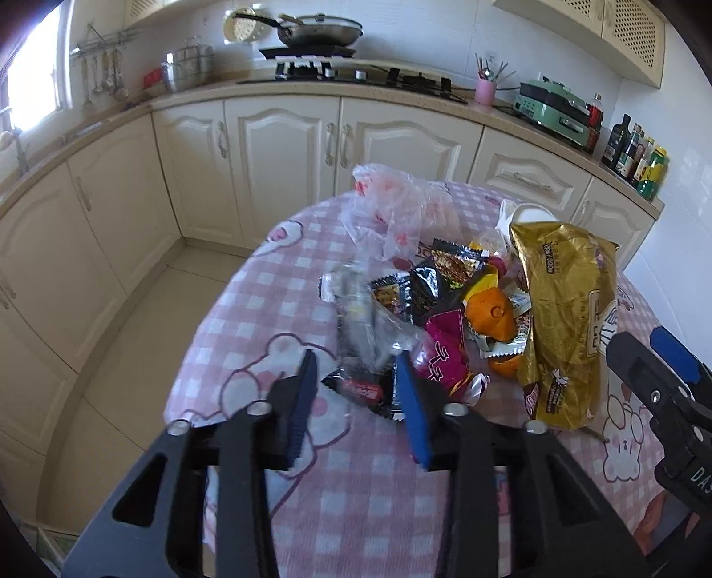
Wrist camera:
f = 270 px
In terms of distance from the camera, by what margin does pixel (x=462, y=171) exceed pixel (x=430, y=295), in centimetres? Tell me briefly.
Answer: Measured from the camera, pixel (x=462, y=171) sits behind pixel (x=430, y=295) by 52.7 cm.
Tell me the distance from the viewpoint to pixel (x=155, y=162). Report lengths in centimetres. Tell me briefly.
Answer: Pixel (x=155, y=162) is at a depth of 85.5 cm.
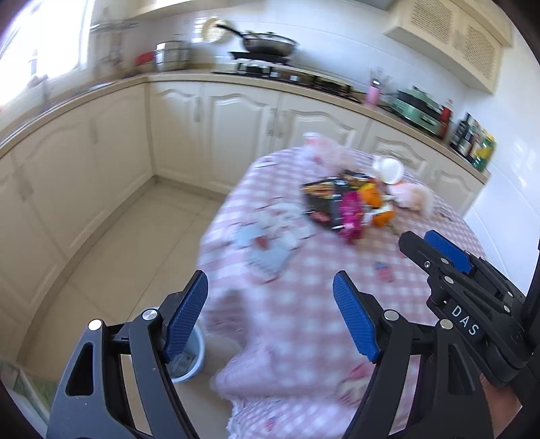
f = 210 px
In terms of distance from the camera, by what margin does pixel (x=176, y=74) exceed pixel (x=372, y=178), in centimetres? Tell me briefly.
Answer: Measured from the camera, pixel (x=176, y=74) sits behind pixel (x=372, y=178) by 51.3 cm.
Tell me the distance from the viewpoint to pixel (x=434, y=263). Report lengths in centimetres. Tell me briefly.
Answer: Pixel (x=434, y=263) is at a depth of 11.2 cm.
